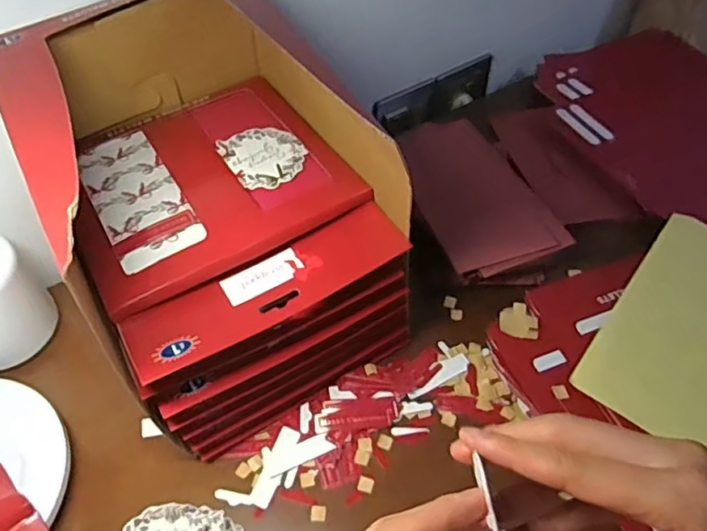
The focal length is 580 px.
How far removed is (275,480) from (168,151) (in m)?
0.26

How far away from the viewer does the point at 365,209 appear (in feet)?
1.36

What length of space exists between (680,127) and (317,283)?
2.385ft

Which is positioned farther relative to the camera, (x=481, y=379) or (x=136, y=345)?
(x=481, y=379)

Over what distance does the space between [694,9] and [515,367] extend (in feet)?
2.00

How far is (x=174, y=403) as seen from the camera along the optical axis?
1.234 feet

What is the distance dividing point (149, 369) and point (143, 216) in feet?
0.39

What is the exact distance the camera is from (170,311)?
1.207ft

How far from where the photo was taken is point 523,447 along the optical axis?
24.2cm

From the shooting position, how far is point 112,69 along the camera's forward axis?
45.2cm

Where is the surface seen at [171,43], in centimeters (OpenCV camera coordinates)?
(-14.6, -17.8, 46.3)

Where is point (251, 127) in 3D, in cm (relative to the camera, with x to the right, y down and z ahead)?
(-8.1, -10.9, 45.9)

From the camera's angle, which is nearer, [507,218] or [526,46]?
[507,218]

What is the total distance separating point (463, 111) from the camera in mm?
744

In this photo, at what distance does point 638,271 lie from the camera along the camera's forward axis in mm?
510

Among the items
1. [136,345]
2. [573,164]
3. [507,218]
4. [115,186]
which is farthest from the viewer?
[573,164]

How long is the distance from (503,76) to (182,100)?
46.7cm

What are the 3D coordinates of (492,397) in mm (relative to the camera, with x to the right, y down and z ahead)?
(109, 104, 465)

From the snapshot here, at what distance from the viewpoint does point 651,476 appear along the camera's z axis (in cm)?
22.5

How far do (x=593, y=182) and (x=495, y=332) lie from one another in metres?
0.23

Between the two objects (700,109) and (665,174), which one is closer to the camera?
(700,109)

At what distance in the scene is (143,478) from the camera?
430mm

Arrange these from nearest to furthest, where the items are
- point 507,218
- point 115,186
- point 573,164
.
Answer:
point 115,186 → point 507,218 → point 573,164
